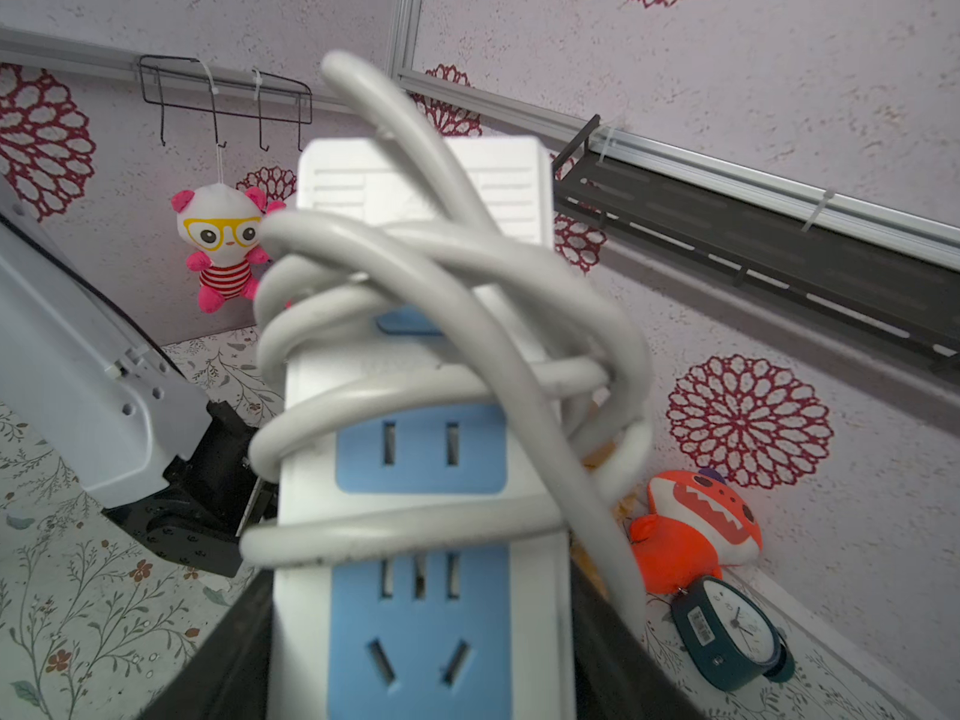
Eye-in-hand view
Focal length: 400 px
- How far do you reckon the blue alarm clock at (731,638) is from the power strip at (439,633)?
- roughly 52 cm
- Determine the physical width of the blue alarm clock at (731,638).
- roughly 9 cm
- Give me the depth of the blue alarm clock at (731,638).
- roughly 41 cm
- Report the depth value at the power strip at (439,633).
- roughly 7 cm
